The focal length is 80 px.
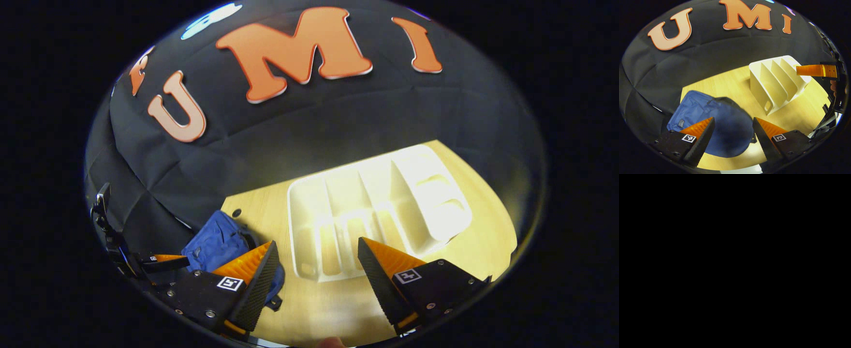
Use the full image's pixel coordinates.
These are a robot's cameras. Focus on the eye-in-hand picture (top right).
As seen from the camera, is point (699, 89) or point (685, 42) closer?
point (685, 42)

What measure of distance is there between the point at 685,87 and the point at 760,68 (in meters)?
0.641

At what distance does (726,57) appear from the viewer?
522 mm

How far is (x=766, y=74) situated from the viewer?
381mm

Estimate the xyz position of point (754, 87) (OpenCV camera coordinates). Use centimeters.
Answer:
(10.3, 0.5, 39.6)

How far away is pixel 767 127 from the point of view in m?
0.101

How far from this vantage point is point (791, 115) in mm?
318

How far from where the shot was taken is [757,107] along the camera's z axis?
39.7 cm

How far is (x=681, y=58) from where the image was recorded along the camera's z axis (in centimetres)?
39.8

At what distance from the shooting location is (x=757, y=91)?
37.3 centimetres

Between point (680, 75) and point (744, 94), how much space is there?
51.1 cm

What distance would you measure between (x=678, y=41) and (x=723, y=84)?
466 millimetres

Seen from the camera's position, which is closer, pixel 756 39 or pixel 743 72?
pixel 756 39

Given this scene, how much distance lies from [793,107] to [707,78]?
68.1 centimetres

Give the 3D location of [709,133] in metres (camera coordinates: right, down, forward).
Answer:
(-0.041, 0.086, 0.098)

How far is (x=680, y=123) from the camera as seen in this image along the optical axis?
0.945ft

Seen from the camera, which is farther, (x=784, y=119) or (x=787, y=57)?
(x=787, y=57)
